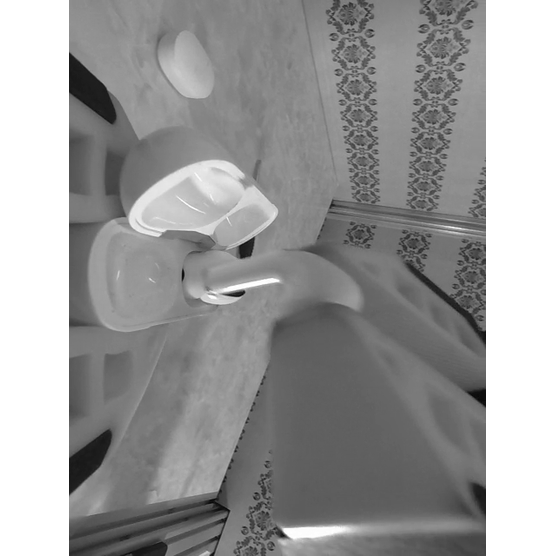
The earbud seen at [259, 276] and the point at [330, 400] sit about 33 mm from each other.
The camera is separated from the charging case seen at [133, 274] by 65 mm.
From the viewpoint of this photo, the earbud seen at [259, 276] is 77 mm away.
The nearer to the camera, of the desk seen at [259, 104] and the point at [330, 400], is the point at [330, 400].
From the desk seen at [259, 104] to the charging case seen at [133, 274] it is 460 mm.
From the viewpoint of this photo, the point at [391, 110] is 619 mm away.
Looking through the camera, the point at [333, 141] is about 730 mm away.
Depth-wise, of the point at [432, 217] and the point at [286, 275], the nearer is the point at [286, 275].
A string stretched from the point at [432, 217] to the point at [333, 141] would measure 302 mm.
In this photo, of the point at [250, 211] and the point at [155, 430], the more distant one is the point at [155, 430].
